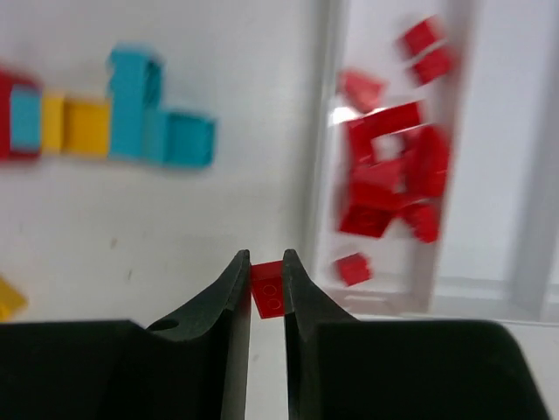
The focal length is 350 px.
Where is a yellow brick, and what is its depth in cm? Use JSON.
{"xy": [86, 117], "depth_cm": 19.2}
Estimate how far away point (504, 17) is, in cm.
22.9
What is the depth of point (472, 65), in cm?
23.0
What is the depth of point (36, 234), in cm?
25.8
